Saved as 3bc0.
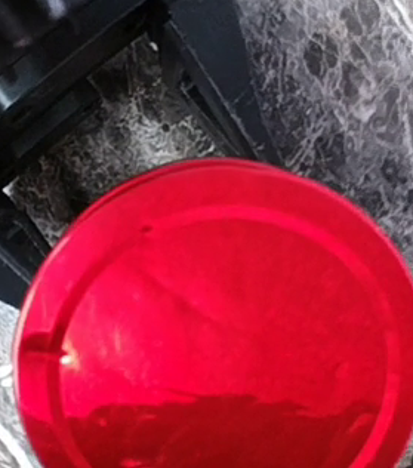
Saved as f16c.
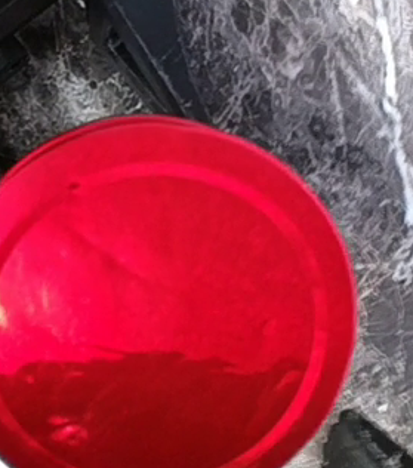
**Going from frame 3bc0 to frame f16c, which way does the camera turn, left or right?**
right

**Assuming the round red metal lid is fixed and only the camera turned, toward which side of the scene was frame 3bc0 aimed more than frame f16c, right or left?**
left

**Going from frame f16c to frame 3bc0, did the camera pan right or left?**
left

